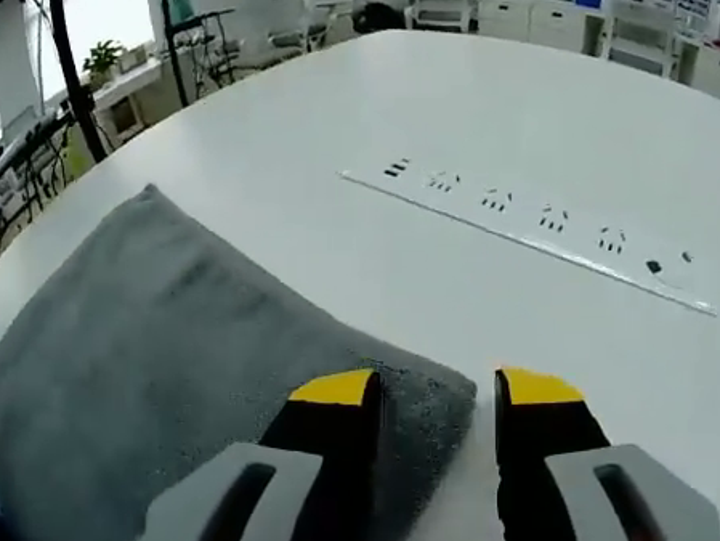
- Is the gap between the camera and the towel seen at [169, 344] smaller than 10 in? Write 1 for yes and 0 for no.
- 1
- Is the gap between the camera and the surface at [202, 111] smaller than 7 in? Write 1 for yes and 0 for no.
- 0
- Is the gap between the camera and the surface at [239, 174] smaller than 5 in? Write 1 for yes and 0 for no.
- 0
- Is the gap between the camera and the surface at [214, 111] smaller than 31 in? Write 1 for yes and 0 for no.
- 1
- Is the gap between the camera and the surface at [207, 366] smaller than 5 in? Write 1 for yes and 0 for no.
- 0
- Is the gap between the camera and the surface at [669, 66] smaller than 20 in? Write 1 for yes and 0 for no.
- 0
